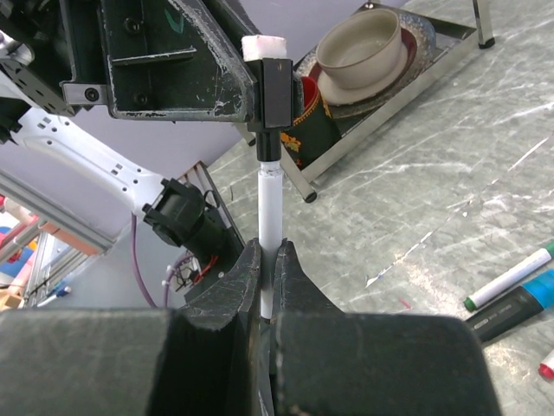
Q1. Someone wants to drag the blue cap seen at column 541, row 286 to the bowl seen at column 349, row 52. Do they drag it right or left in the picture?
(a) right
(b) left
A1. b

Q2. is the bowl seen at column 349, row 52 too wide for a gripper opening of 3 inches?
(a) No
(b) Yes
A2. b

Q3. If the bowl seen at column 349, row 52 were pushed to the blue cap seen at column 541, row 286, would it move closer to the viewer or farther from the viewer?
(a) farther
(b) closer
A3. b

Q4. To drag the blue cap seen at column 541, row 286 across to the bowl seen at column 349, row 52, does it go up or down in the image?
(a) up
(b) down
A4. a

